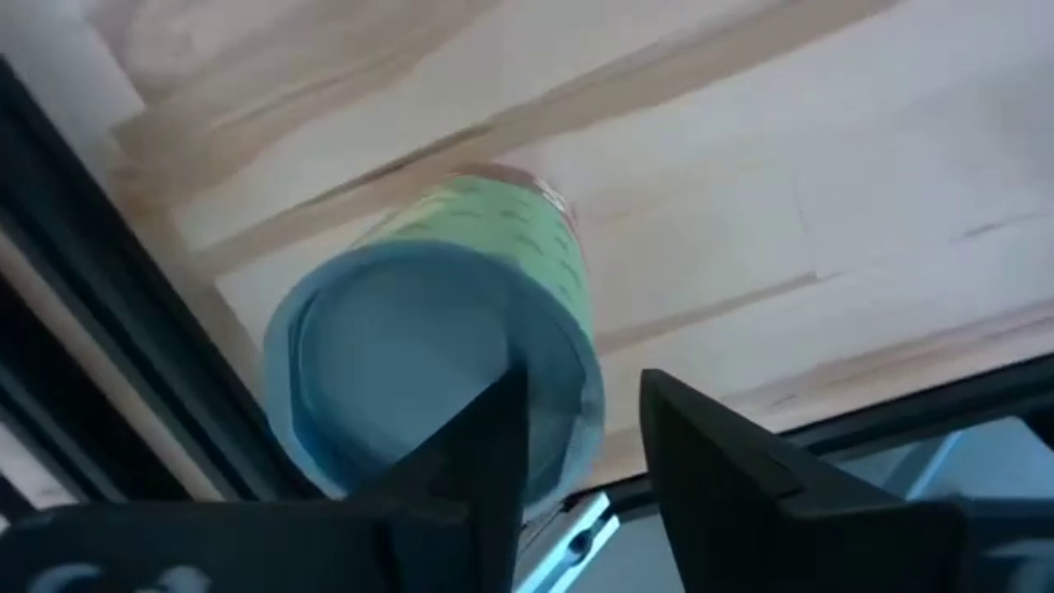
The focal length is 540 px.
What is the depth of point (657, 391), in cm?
9.4
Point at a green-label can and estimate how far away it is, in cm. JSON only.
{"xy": [438, 379], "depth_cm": 10.4}
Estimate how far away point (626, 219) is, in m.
0.170
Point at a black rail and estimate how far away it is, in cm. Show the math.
Position in the image: (99, 330)
Edge pixels: (88, 330), (162, 275)
Size in the image = √((162 - 88)² + (330 - 275)²) = 92 px
Real size ≈ 2.9 cm
Depth = focal length × real size / size in the image = 540 × 2.9 / 92 = 17.0 cm
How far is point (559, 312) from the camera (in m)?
0.090
